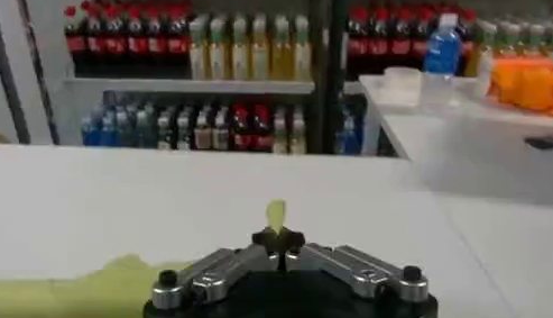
Q: Could you check which is nearer to the camera, the spot at pixel (505, 291) or the spot at pixel (193, 227)?
A) the spot at pixel (505, 291) B) the spot at pixel (193, 227)
A: A) the spot at pixel (505, 291)
Q: I'm trying to tell which is farther from the camera, the spot at pixel (366, 3) or the spot at pixel (473, 129).
A) the spot at pixel (473, 129) B) the spot at pixel (366, 3)
A: B) the spot at pixel (366, 3)
Q: How far into the scene is the spot at pixel (491, 67), counting from the camera?
A) 94cm B) 49cm
A: A) 94cm
Q: how far is it the spot at pixel (254, 52) to the spot at pixel (505, 291)
A) 107cm B) 500cm C) 50cm D) 232cm
A: A) 107cm
Q: Tell me the distance between the camera and the spot at pixel (77, 28).
A) 65cm B) 126cm C) 483cm D) 247cm
A: B) 126cm
Q: How far is the spot at pixel (254, 52) from me, looking through this camera?
A) 45cm B) 75cm C) 126cm D) 27cm
A: C) 126cm
